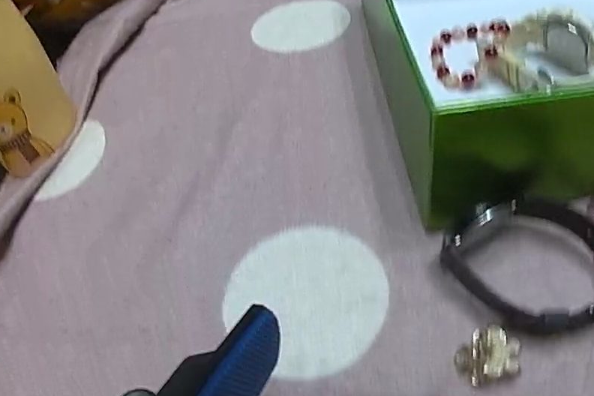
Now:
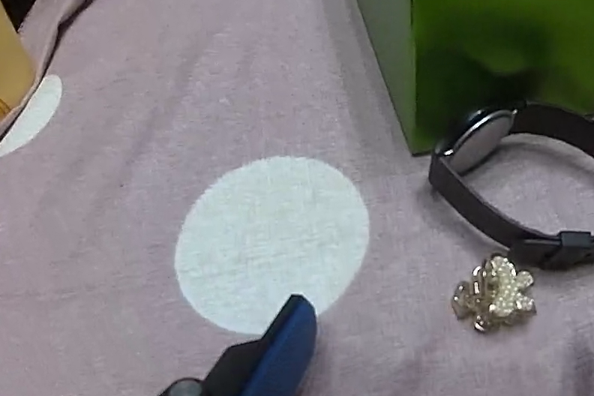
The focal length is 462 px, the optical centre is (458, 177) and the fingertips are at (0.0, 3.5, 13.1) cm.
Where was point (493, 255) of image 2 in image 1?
[490, 323]
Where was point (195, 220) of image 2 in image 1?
[238, 280]
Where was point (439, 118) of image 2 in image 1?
[449, 200]
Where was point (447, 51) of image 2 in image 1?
[460, 157]
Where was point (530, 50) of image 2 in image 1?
[534, 144]
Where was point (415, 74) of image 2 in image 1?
[432, 174]
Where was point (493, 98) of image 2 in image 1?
[496, 189]
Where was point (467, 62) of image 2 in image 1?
[477, 161]
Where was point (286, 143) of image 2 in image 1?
[318, 215]
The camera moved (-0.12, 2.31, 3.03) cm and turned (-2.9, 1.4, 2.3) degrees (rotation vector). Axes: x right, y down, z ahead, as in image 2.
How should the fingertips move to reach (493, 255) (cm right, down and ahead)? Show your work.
Same point in image 1: (490, 323)
Lens distortion: too large to triangulate
Estimated depth ≈ 13.6 cm
Right of the camera = (x - centre x) * depth / focal length = (493 - 458) * 13.6 / 462 = 1.0 cm
Down from the camera = (y - centre y) * depth / focal length = (255 - 177) * 13.6 / 462 = 2.3 cm
Offset = (right, down, depth) - fingertips = (1.0, 2.3, 13.6) - (0.0, 3.5, 13.1) = (1.0, -1.2, 0.5) cm
If I closed now, would that point be between the fingertips? maybe
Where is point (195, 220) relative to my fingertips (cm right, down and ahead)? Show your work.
Same point in image 1: (238, 280)
Lens distortion: too large to triangulate
Estimated depth ≈ 14.9 cm
Right of the camera ≈ -9.7 cm
Down from the camera ≈ 1.5 cm
Offset = (right, down, depth) - fingertips = (-9.7, 1.5, 14.9) - (0.0, 3.5, 13.1) = (-9.7, -2.0, 1.8) cm
If I closed now, would that point be between the fingertips? no
